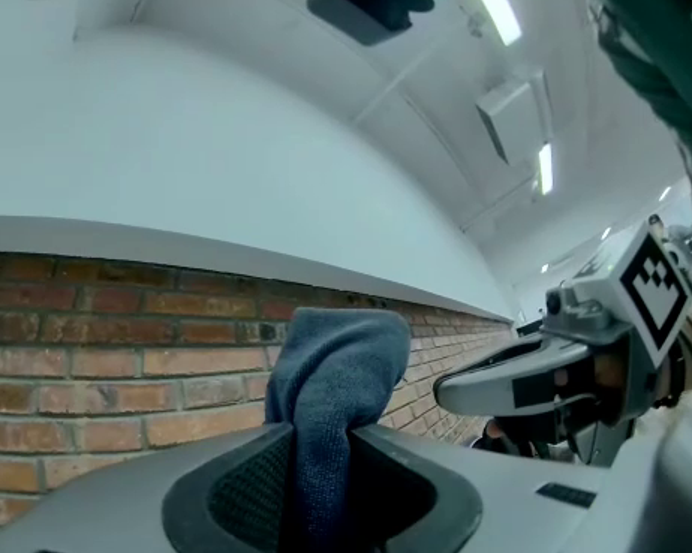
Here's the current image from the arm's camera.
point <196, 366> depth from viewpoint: 33.0 cm
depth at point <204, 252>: 35.0 cm
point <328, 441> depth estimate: 8.5 cm
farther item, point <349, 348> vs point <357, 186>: point <357, 186>
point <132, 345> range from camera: 26.9 cm
